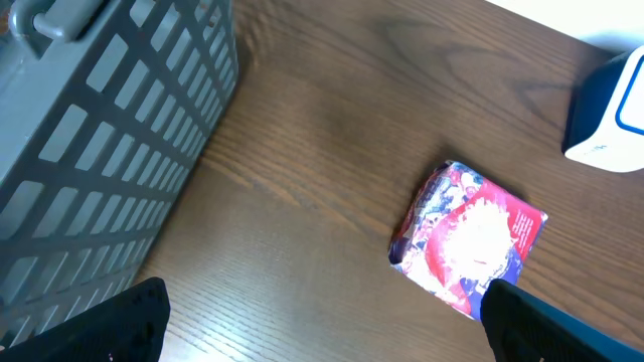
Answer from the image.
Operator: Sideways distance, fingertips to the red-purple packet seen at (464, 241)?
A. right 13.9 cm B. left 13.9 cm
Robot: A
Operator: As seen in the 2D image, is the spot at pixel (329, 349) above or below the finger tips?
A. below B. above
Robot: A
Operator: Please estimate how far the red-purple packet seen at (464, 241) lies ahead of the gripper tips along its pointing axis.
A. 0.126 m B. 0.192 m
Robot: B
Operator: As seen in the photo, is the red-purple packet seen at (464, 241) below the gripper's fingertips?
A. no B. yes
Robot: A
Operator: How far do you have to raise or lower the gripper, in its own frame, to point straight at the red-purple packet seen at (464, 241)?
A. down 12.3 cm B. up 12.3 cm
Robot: A
